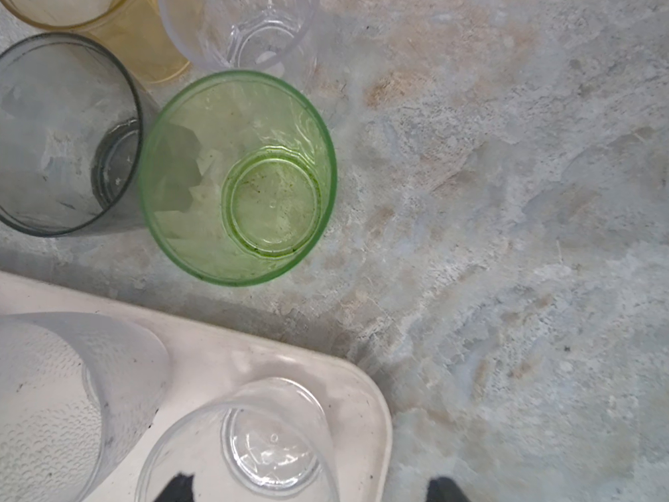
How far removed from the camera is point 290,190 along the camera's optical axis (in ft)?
0.783

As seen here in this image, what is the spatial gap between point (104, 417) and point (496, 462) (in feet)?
0.603

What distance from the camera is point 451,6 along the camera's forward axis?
23.7 centimetres

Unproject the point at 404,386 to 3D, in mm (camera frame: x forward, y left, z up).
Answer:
(233, -35, -66)

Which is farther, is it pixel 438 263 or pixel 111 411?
pixel 438 263

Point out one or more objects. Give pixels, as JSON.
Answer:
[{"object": "glasses", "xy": [237, 174]}]

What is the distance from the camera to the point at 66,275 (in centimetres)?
24.5

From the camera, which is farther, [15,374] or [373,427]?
[373,427]

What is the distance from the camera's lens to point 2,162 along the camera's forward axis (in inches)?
7.18

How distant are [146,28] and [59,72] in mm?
42

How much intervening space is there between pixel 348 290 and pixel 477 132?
102 mm

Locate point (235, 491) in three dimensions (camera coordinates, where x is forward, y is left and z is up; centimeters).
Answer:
(23.0, 5.2, -11.7)

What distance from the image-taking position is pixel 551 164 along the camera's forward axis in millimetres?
232

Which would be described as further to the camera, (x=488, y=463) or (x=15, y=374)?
(x=488, y=463)

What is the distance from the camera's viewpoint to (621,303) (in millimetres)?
228

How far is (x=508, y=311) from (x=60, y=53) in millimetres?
230

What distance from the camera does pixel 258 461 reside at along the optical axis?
231mm

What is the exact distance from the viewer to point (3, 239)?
0.813 ft
